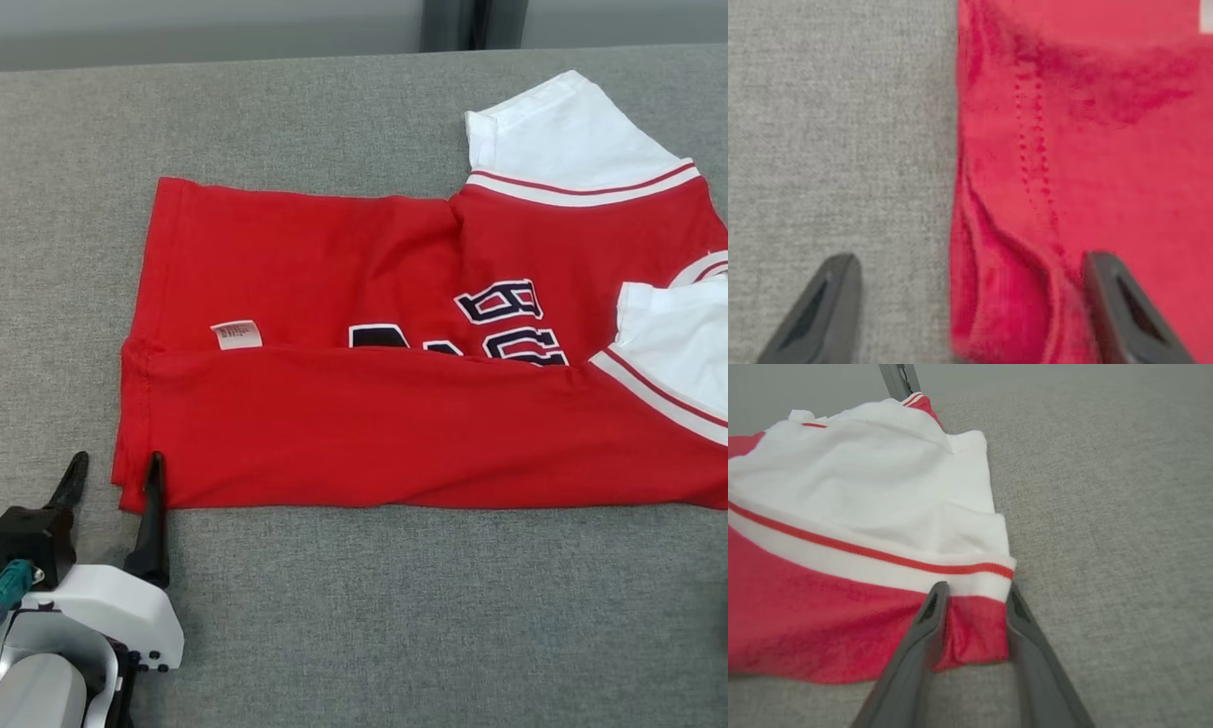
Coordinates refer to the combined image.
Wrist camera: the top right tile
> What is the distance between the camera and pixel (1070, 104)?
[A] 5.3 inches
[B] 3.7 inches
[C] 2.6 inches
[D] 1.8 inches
[A] 5.3 inches
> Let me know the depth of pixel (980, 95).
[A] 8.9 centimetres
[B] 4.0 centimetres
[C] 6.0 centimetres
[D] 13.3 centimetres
[D] 13.3 centimetres
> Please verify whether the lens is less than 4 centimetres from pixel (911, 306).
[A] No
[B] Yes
[A] No
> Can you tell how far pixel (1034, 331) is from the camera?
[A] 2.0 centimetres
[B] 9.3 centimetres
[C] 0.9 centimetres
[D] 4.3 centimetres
[B] 9.3 centimetres
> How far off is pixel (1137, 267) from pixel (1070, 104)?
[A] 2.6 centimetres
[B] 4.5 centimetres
[B] 4.5 centimetres
